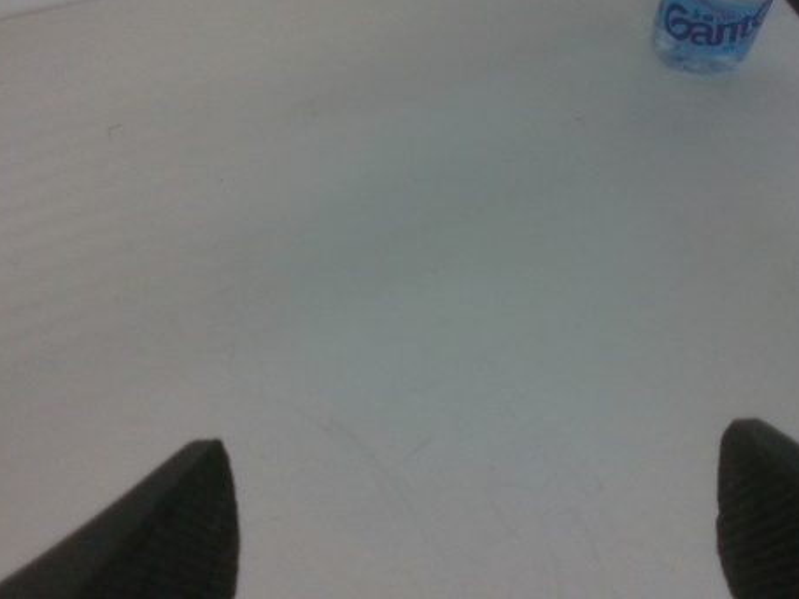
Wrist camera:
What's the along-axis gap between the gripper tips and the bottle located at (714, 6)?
39.7 cm.
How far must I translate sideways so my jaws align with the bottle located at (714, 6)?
14.6 cm to the right.
